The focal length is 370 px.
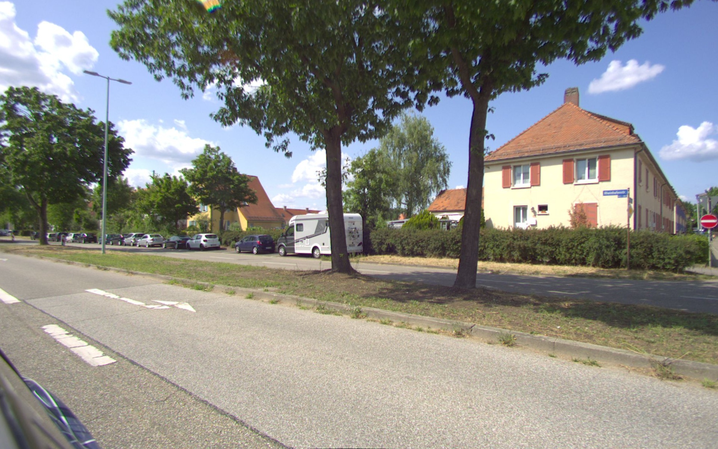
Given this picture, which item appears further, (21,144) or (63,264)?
(21,144)

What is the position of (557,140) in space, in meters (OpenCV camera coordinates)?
(13.01, -5.10, 23.76)

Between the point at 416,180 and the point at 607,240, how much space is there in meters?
21.8

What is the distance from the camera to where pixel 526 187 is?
80.4ft

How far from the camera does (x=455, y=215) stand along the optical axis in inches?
1226

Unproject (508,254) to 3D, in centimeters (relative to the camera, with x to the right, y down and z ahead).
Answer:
(741, 144, 1788)

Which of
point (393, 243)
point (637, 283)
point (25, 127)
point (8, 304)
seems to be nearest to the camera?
point (8, 304)

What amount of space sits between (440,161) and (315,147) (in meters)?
26.5

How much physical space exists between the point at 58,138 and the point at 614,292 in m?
37.3

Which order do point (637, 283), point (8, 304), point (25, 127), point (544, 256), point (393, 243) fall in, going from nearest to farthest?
point (8, 304), point (637, 283), point (544, 256), point (393, 243), point (25, 127)

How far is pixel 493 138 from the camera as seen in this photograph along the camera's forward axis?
7674 mm

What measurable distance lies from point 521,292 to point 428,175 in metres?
26.9

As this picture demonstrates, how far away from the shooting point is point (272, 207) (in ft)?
202

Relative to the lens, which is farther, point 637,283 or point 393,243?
point 393,243

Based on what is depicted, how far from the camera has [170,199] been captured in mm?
43833

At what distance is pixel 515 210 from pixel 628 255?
11.0 m

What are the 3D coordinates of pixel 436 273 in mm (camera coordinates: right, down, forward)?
(3372, 1979, 15038)

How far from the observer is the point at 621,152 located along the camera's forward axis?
2101 centimetres

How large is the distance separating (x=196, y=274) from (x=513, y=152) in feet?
71.1

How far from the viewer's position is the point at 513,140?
86.7ft

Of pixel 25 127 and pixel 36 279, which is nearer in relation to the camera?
pixel 36 279

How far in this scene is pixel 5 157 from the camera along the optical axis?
96.2 ft

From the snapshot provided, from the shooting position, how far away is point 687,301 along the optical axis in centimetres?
828
